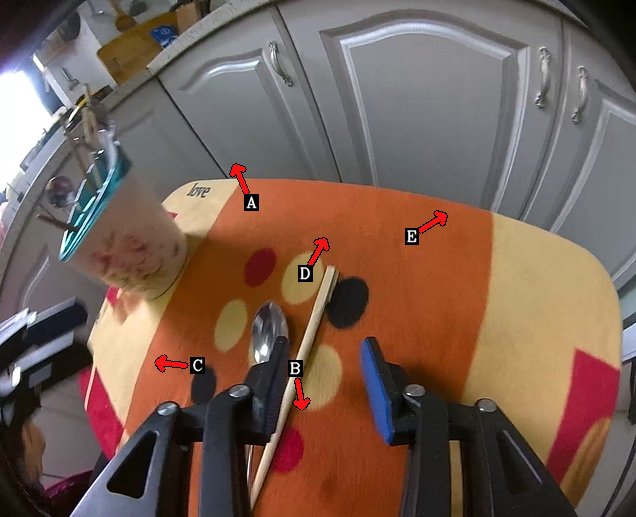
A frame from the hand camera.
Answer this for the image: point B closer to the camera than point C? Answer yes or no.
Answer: Yes.
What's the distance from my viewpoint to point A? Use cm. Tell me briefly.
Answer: Point A appears at a camera distance of 70.9cm.
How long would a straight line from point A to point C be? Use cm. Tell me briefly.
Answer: Point A and point C are 70.6cm apart.
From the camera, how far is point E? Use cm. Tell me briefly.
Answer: The range from the camera to point E is 16.8cm.
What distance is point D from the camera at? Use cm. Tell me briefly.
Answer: The camera sees point D at a depth of 18.9cm.
